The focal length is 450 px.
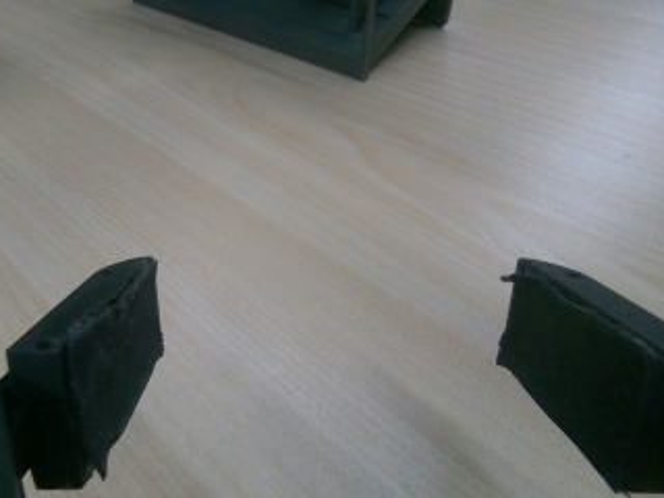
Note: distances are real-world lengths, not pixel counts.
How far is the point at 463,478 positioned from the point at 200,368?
78 millimetres

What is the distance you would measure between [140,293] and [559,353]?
0.259 feet

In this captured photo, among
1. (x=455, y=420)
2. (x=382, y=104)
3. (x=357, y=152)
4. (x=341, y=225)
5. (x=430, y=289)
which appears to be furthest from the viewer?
(x=382, y=104)

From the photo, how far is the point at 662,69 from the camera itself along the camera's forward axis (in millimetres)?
267

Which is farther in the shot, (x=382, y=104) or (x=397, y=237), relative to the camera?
(x=382, y=104)

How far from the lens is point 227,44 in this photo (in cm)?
29.1

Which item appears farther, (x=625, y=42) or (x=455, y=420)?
(x=625, y=42)

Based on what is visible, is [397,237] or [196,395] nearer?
[196,395]

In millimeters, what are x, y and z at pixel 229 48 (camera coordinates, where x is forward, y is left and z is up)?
(286, 67, 130)

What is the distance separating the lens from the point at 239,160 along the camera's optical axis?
0.20 meters

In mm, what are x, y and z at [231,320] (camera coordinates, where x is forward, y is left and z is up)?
(145, 33, -23)

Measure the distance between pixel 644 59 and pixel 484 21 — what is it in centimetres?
9.6

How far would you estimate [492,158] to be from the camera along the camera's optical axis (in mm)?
208

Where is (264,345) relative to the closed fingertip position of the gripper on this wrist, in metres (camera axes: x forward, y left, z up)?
(0.027, 0.019, -0.022)

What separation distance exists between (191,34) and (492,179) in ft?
0.75

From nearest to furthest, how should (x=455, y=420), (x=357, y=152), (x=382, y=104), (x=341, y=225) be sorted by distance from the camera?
(x=455, y=420)
(x=341, y=225)
(x=357, y=152)
(x=382, y=104)

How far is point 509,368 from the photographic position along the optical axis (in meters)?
0.10

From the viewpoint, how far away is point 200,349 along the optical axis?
0.14 meters

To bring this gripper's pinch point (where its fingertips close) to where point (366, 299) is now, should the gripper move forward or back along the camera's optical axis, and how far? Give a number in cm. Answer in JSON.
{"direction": "forward", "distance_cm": 4.0}

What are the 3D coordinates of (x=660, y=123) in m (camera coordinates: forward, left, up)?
(0.228, -0.155, 0.060)

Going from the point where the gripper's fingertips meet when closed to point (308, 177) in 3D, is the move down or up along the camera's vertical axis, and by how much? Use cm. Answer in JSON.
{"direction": "up", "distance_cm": 4.0}

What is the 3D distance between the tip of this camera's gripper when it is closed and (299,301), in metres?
0.04

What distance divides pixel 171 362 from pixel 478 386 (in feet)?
0.30

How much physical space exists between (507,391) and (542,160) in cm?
11.7

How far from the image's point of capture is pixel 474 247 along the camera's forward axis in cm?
17.0

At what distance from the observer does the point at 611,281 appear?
162 mm

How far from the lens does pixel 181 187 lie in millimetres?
191
